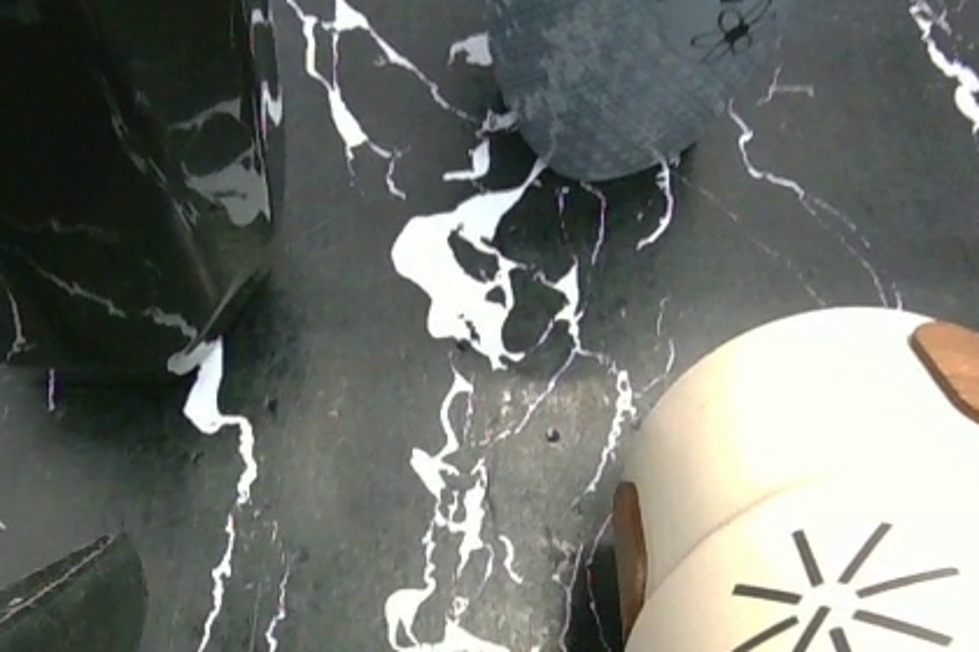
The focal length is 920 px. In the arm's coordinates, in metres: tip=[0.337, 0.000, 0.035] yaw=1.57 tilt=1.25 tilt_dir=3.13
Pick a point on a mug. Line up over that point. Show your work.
Mug: pixel (893, 573)
Where the gripper would land: (407, 601)
Offset right in the image: about 0.046 m
Offset up in the image: about -0.017 m, after correcting for the viewing angle (in raw pixels, the point is above the landing spot)
Image right, in the arm's axes = (cos(yaw), sin(yaw)) = (cos(1.57), sin(1.57)) = (0.001, 1.000)
Image up, in the arm's axes = (-sin(yaw), cos(yaw)) = (-1.000, 0.001)
Move = offset right * image right + offset up * image up = 0.046 * (0.001, 1.000) + (-0.017) * (-1.000, 0.001) = (0.017, 0.046) m
Target = tip + move = (0.337, 0.000) + (0.017, 0.046) = (0.354, 0.046) m
Distance to move = sqrt(0.017^2 + 0.046^2) = 0.049 m
Lined up before the move (within 0.02 m)? 0.049 >= 0.02, so no
